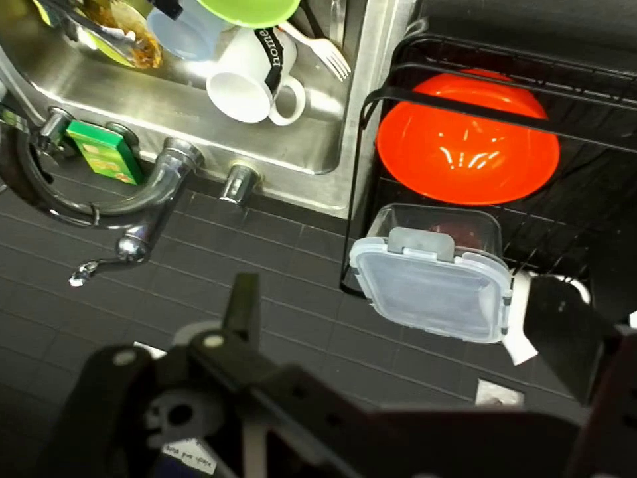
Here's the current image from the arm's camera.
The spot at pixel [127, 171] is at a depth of 77.7 cm.
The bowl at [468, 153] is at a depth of 43.8 cm.
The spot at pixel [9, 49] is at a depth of 65.6 cm.
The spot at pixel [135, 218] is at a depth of 63.7 cm.
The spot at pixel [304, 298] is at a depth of 75.1 cm.
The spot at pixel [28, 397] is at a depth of 67.8 cm.
